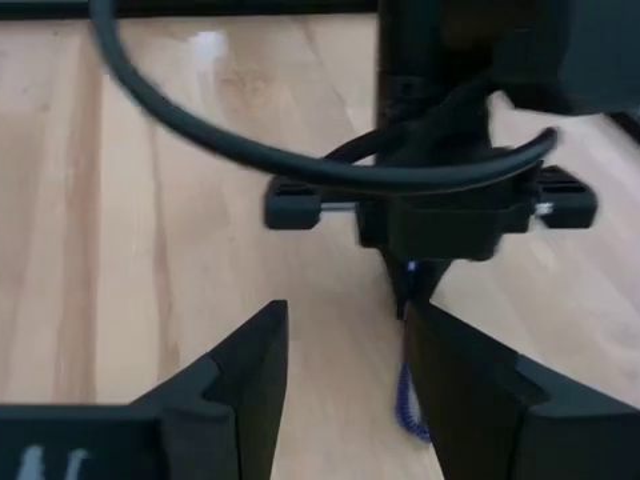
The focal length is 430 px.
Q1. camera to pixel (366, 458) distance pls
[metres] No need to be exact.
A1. 0.24m

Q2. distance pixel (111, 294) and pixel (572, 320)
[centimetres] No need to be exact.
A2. 32cm

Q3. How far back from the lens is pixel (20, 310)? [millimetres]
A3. 262mm

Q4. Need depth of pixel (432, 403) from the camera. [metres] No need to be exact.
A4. 0.09m

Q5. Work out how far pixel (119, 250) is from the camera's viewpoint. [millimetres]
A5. 300mm

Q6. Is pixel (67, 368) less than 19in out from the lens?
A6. Yep

